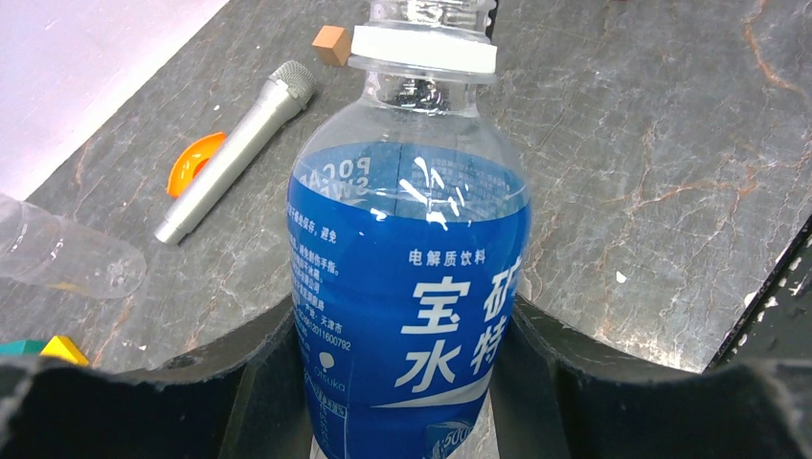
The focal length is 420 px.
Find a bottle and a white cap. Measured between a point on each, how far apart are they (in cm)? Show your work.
Bottle: at (410, 190), depth ≈ 7.7 cm
White cap: at (424, 48), depth ≈ 7.9 cm
Offset in the image plane ≈ 2.8 cm
Depth offset = 7.9 − 7.7 = 0.2 cm
Straight-line distance = √(offset in the image plane² + depth offset²) = √(2.8² + 0.2²) = 2.8 cm
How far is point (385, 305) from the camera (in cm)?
7.8
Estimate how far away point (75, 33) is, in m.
0.51
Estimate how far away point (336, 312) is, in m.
0.08
